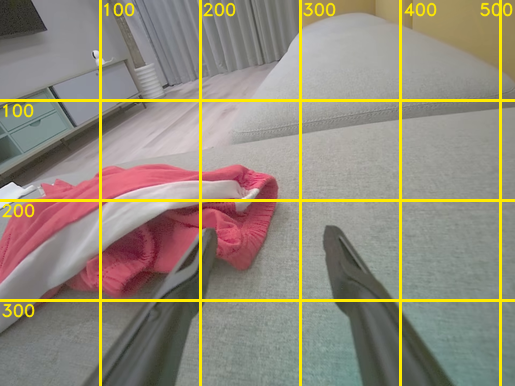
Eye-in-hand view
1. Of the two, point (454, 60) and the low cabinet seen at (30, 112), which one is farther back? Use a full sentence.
Between point (454, 60) and the low cabinet seen at (30, 112), the greater distance from the camera belongs to the low cabinet seen at (30, 112).
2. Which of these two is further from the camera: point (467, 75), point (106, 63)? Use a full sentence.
Comparing point (467, 75) with point (106, 63), the object at greater depth is point (106, 63).
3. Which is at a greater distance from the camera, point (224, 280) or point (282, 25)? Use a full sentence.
In terms of distance to the camera, between point (224, 280) and point (282, 25) the larger belongs to point (282, 25).
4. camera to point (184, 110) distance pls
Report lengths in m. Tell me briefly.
Point (184, 110) lies at roughly 2.36m from the camera.
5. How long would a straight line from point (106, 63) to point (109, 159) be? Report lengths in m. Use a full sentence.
A straight line from point (106, 63) to point (109, 159) would be 1.24m long.
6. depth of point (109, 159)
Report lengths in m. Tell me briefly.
Point (109, 159) appears at a camera distance of 1.77m.
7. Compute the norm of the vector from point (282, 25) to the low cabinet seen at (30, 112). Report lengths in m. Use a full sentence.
The estimated distance from the low cabinet seen at (30, 112) to point (282, 25) is 2.65m.
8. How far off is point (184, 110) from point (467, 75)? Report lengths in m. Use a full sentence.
A straight line from point (467, 75) to point (184, 110) would be 2.20m long.
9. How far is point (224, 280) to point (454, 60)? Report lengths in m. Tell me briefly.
The estimated distance from point (454, 60) to point (224, 280) is 0.63m.
